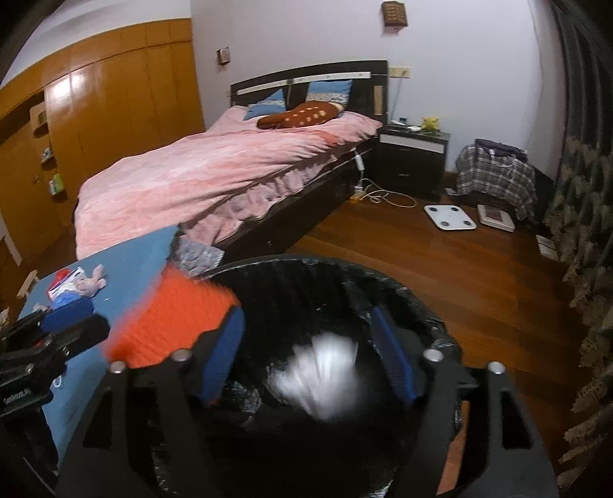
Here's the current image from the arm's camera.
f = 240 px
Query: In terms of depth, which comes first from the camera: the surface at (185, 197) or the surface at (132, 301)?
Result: the surface at (132, 301)
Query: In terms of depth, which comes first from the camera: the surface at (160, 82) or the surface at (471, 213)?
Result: the surface at (471, 213)
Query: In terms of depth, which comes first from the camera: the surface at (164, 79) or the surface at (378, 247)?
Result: the surface at (378, 247)
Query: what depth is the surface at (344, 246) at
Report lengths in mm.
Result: 1172 millimetres
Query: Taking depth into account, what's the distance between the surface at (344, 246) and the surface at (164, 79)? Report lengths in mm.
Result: 3371 millimetres
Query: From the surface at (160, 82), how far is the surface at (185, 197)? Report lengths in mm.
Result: 3050 millimetres
